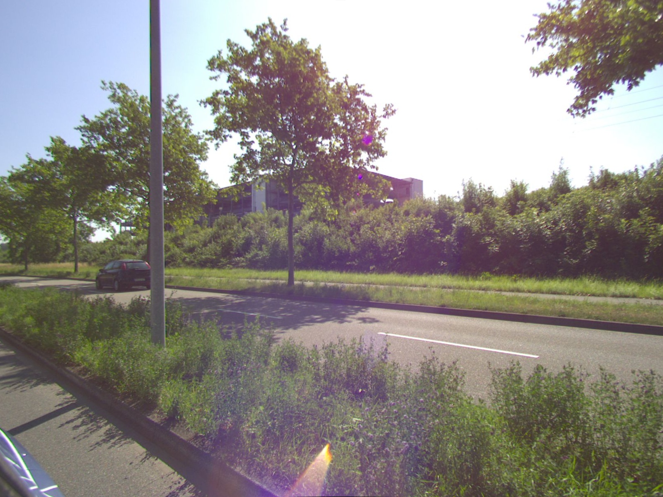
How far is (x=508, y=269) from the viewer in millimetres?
22122

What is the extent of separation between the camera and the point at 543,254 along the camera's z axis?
20.8 m

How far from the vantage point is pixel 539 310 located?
908 cm

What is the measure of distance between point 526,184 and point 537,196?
6.00 ft

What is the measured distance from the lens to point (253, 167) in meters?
19.3

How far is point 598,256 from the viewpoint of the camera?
18536 millimetres

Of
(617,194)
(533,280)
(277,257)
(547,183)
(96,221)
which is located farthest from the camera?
(96,221)

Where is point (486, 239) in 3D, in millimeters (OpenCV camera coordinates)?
(8919, -503, 23550)

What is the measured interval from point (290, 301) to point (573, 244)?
14951 millimetres

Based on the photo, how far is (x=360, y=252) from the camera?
30.5 m

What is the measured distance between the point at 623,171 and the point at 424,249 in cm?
1296

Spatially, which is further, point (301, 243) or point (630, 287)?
point (301, 243)

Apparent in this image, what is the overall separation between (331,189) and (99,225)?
29506 mm

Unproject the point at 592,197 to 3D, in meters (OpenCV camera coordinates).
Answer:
(13.55, -2.59, 21.10)

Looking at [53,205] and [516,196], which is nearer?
[516,196]

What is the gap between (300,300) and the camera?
1415 centimetres

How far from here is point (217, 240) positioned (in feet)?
166

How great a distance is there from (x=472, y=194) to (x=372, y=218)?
8142 mm

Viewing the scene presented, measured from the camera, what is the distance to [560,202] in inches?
926

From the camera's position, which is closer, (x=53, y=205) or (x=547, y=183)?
(x=547, y=183)

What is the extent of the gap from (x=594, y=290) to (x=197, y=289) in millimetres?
16138

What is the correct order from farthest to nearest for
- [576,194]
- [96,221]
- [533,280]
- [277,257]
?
[96,221]
[277,257]
[576,194]
[533,280]

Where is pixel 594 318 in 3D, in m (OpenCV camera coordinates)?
(5.22, 1.35, 8.05)
